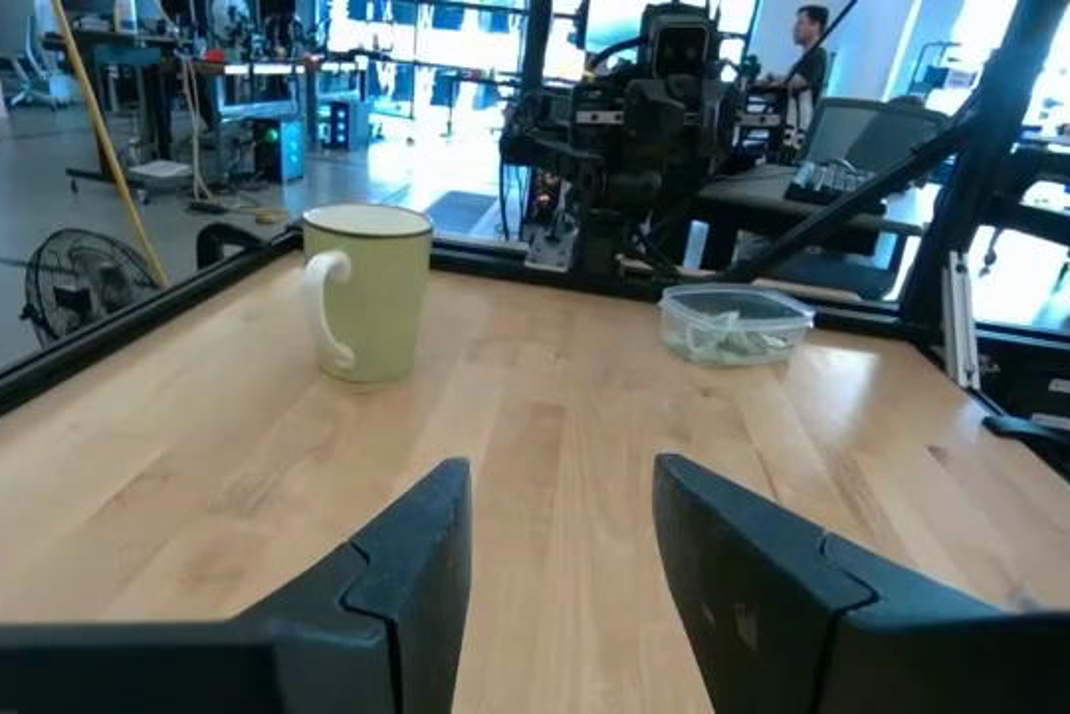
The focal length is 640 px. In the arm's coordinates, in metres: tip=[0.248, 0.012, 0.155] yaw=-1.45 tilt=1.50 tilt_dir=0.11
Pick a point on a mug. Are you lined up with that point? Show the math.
Mug: at (367, 240)
Where the gripper would land if it went straight down: below the image
Offset right in the image: about -0.094 m
Offset up in the image: about 0.338 m
Image right, in the arm's axes = (cos(yaw), sin(yaw)) = (cos(-1.45), sin(-1.45)) = (0.121, -0.993)
Image up, in the arm's axes = (-sin(yaw), cos(yaw)) = (0.993, 0.121)
Move = offset right * image right + offset up * image up = -0.094 * (0.121, -0.993) + 0.338 * (0.993, 0.121) = (0.324, 0.134) m
Goal = tip + move = (0.248, 0.012) + (0.324, 0.134) = (0.572, 0.146) m
Length of the move = sqrt(0.324^2 + 0.134^2) = 0.351 m
Lined up (within 0.02 m)? 0.351 >= 0.02, so no
